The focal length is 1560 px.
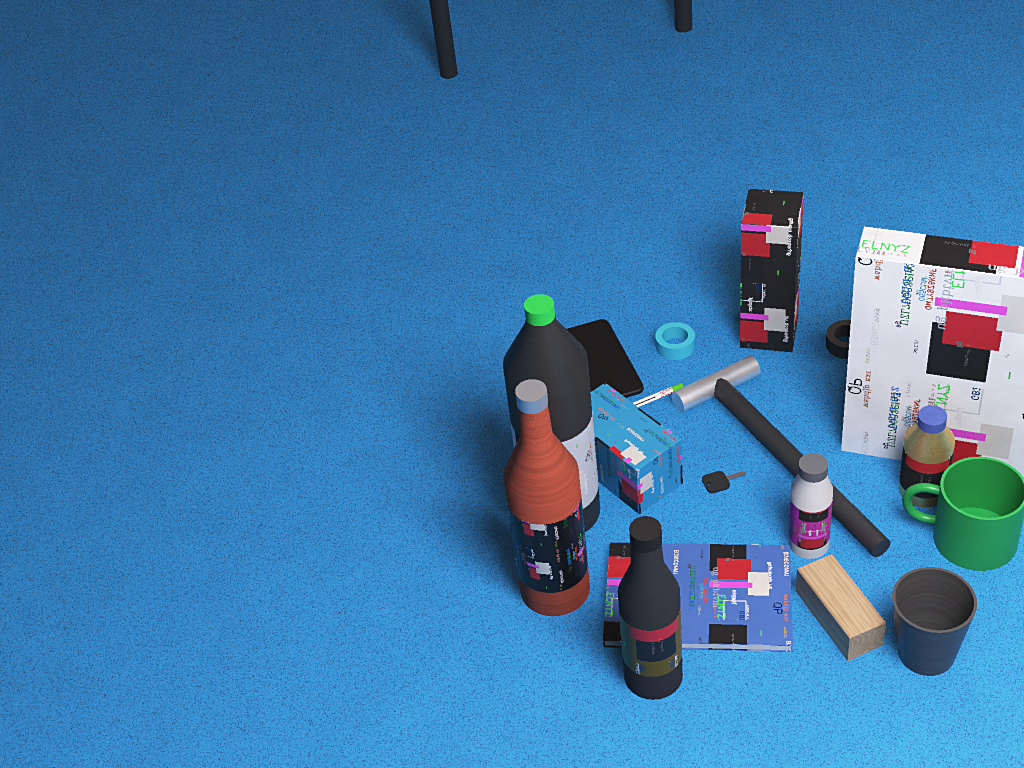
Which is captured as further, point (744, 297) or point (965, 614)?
point (744, 297)

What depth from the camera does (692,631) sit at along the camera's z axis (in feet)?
5.301

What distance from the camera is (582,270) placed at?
2.065 m

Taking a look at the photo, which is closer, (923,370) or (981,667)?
(981,667)

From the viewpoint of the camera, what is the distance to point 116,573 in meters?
1.763

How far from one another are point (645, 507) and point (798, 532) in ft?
0.592

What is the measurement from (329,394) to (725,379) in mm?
489

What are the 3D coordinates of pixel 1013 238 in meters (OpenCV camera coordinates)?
(0.653, -0.190, 2.029)

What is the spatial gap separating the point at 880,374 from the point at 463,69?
1012 mm

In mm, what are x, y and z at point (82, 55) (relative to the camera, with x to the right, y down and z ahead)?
(-712, -545, 2582)

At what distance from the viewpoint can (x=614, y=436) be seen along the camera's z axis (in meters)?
1.739

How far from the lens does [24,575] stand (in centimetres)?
177.4

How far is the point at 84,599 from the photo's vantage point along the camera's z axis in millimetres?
1740

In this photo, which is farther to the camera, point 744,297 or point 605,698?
point 744,297

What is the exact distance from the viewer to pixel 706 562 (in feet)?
5.509

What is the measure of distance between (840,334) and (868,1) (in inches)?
31.08

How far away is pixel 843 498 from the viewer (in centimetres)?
170.8
